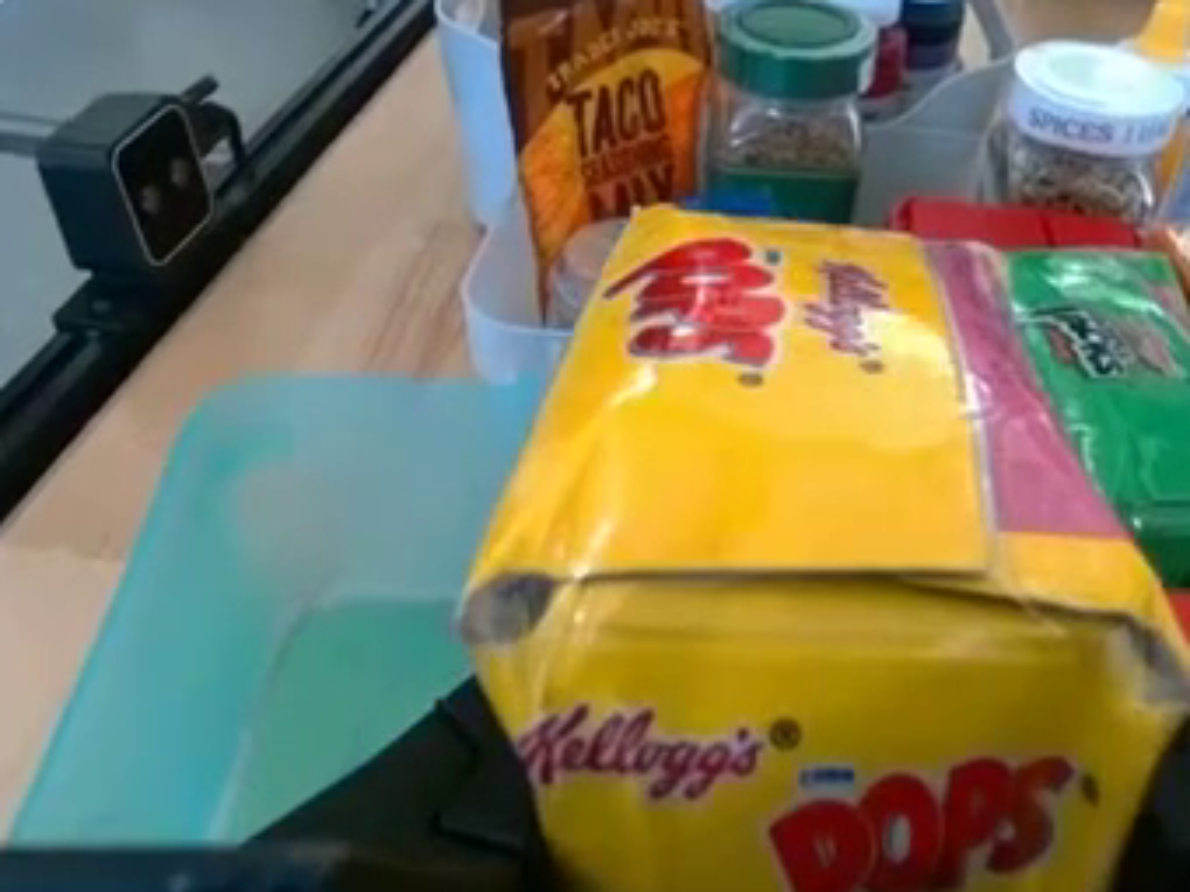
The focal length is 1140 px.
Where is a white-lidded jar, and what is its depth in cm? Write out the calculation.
Location: (1093, 103)
Endpoints: (1060, 208), (1112, 45)
Apparent size = √((1112 - 1060)² + (208 - 45)²) = 171 px
Actual size ≈ 4.8 cm
Depth = focal length · actual size / apparent size = 1140 · 4.8 / 171 = 32.0 cm
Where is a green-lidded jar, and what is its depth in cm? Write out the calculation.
Location: (782, 138)
Endpoints: (711, 99), (854, 113)
Apparent size = √((854 - 711)² + (113 - 99)²) = 144 px
Actual size ≈ 3.9 cm
Depth = focal length · actual size / apparent size = 1140 · 3.9 / 144 = 30.9 cm
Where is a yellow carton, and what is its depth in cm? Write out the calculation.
Location: (838, 673)
Endpoints: (467, 634), (1177, 634)
Apparent size = 1177 - 467 = 710 px
Actual size ≈ 4.0 cm
Depth = focal length · actual size / apparent size = 1140 · 4.0 / 710 = 6.4 cm
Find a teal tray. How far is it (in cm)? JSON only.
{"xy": [278, 648], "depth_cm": 27.2}
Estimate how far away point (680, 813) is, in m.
0.060
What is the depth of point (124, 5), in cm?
254.7
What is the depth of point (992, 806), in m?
0.060
